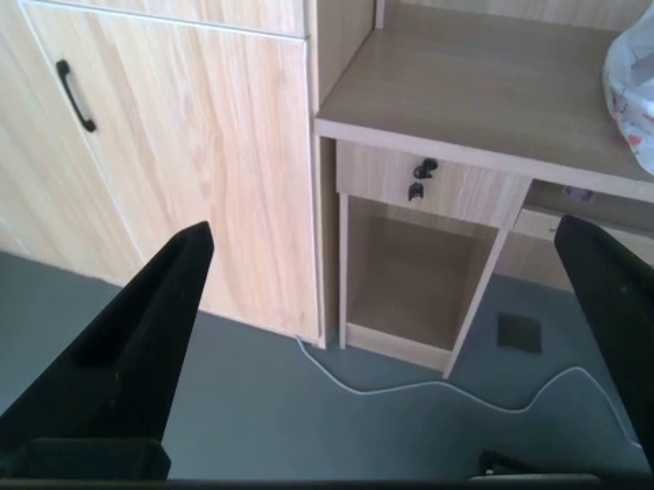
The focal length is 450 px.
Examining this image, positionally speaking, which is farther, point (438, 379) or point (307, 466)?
point (438, 379)

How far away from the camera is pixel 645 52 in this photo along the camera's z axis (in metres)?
0.61

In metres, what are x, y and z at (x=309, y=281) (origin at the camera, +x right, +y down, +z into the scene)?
(-0.034, 0.073, 0.894)

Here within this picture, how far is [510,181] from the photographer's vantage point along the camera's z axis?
61.9 centimetres

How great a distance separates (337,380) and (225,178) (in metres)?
0.56

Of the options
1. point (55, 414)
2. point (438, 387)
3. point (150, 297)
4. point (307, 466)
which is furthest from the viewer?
point (438, 387)

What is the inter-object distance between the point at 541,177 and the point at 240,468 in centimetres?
80.9

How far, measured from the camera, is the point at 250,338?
3.707 ft

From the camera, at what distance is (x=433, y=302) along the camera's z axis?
3.506ft

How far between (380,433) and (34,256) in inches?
38.90

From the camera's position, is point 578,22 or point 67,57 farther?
point 578,22

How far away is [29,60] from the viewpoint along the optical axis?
705 millimetres

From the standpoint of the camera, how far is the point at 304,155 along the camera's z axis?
677 millimetres

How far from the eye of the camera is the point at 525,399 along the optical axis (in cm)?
102.4

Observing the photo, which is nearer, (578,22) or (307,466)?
(578,22)

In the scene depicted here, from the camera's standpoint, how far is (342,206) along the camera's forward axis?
2.501 ft

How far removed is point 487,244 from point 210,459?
28.35 inches

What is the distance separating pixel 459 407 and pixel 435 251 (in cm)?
38.9

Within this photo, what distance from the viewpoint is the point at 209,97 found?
0.65 metres

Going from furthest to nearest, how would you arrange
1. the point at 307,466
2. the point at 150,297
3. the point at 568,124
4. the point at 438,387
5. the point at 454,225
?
1. the point at 454,225
2. the point at 438,387
3. the point at 307,466
4. the point at 568,124
5. the point at 150,297

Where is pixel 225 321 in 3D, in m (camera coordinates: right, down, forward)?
(-0.262, 0.200, 1.158)

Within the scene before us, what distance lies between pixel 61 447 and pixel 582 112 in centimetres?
74.5

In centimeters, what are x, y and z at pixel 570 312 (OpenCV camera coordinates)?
(64.3, 17.9, 115.9)
